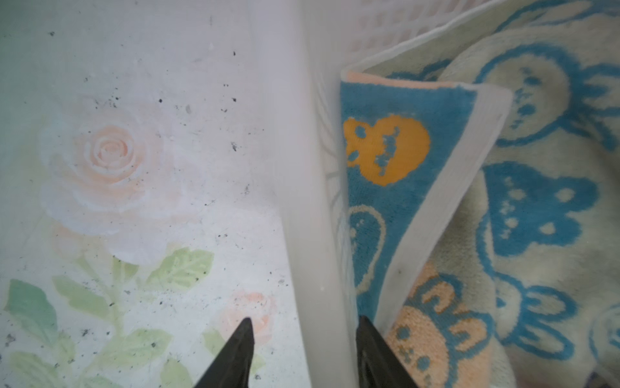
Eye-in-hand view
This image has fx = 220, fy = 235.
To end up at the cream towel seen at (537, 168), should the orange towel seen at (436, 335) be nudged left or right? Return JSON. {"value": "right"}
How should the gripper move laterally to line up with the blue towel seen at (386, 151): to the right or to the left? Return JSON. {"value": "right"}
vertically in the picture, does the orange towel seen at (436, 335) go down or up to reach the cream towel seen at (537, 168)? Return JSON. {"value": "up"}
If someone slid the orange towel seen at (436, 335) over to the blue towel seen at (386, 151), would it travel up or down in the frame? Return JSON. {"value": "up"}
